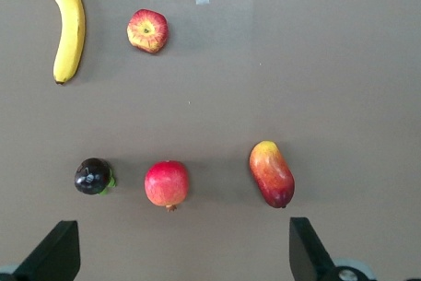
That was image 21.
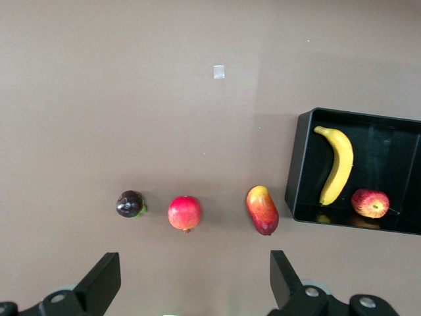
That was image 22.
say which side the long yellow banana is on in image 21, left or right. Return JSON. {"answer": "left"}
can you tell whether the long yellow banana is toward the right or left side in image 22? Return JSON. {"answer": "right"}
